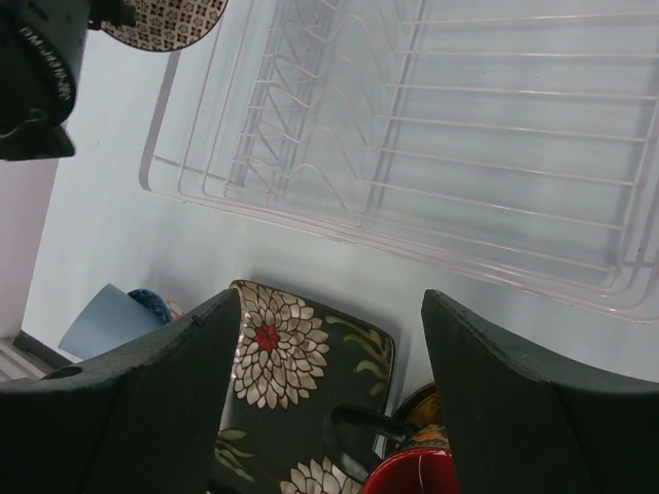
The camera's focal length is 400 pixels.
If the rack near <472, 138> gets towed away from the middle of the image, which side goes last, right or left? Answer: left
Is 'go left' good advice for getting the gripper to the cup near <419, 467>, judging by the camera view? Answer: no
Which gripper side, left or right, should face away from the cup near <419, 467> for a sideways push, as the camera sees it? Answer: left
